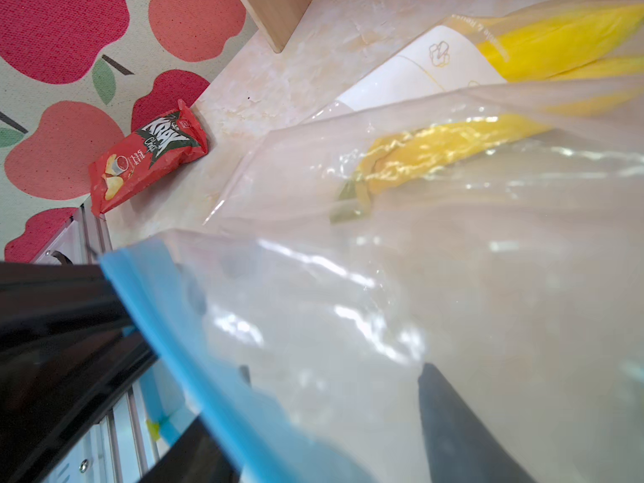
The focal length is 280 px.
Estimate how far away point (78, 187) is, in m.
0.55
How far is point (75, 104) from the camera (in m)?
0.48
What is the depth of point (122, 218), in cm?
46.5
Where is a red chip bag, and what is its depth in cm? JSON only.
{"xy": [171, 142], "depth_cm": 42.4}
